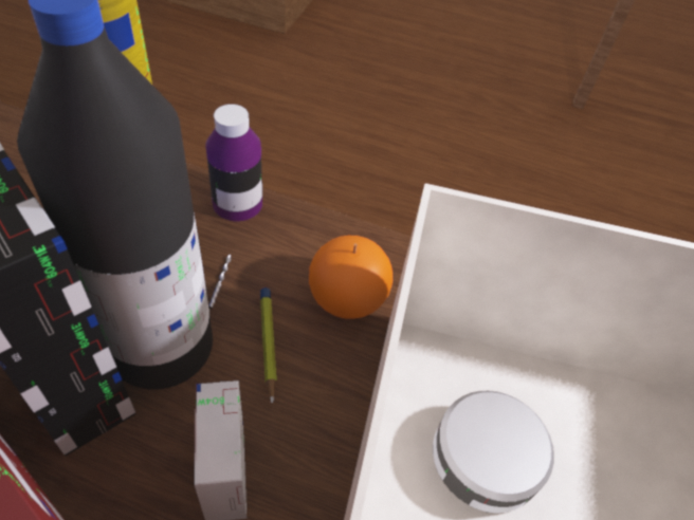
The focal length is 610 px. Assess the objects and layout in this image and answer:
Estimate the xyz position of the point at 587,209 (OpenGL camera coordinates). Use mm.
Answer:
(675, 141, -1746)

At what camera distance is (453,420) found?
0.463m

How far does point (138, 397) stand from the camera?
49.0 centimetres

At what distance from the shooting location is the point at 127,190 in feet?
1.073

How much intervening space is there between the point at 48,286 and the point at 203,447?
140mm

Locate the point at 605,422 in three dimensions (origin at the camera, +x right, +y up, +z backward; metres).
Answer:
(0.212, -0.133, -0.512)

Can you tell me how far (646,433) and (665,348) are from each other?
7.3 cm

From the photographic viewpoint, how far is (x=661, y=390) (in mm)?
536

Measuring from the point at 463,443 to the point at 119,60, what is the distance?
341 mm

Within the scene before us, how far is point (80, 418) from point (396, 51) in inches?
77.19

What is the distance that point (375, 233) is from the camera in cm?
62.4

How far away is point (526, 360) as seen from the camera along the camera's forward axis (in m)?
0.542

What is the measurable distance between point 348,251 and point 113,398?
0.216 meters

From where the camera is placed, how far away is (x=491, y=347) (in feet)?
1.796

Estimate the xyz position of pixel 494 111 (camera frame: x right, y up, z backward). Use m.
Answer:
(0.475, 0.480, -1.994)

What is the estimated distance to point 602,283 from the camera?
0.457m

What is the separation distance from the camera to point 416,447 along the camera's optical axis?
483mm
